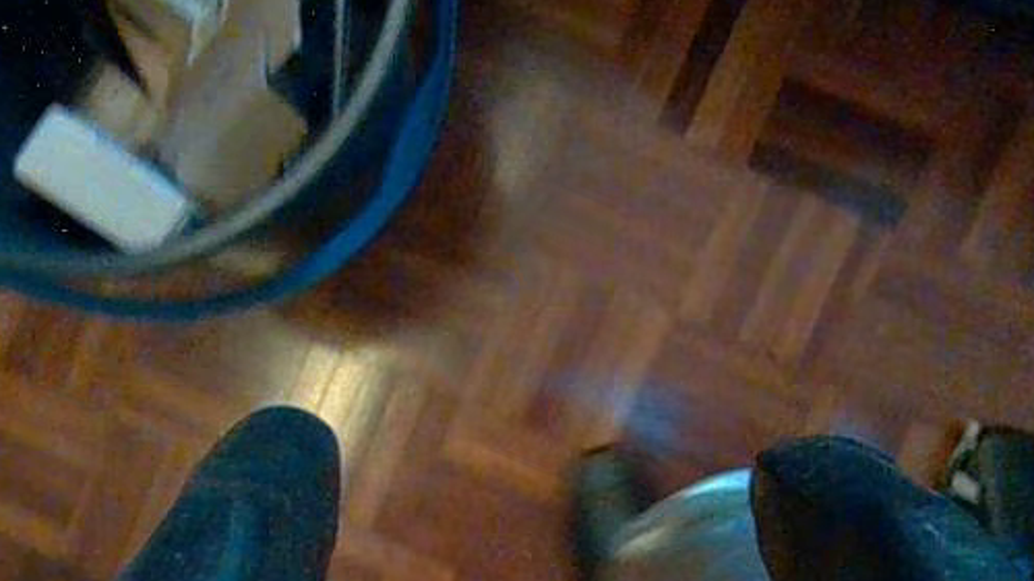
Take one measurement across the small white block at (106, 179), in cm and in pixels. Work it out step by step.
True size ≈ 4.4 cm
Edge pixels: (80, 219), (126, 151)
Apparent size = √((126 − 80)² + (219 − 151)²) = 82 px
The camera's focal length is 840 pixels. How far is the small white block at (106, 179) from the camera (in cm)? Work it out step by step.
Depth = focal length × true size ÷ apparent size = 840 × 4.4 ÷ 82 = 45.1 cm
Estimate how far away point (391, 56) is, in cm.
35.8
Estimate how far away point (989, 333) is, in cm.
61.8
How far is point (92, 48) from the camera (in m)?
0.52
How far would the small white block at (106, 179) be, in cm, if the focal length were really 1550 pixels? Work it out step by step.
Depth = focal length × true size ÷ apparent size = 1550 × 4.4 ÷ 82 = 83.2 cm
